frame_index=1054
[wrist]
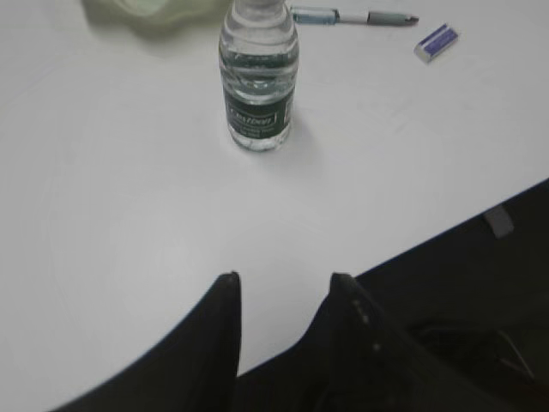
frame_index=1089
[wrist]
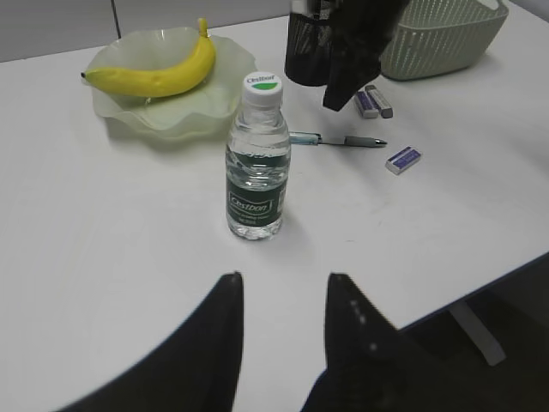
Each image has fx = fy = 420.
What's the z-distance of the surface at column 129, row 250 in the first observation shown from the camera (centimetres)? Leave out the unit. 35.2
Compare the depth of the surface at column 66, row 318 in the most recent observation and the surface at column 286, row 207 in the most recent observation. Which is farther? surface at column 286, row 207 in the most recent observation
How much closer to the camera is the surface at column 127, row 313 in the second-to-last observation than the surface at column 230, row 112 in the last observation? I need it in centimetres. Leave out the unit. 16.6
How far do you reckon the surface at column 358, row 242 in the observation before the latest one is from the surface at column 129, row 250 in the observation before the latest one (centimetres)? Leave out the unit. 19.3
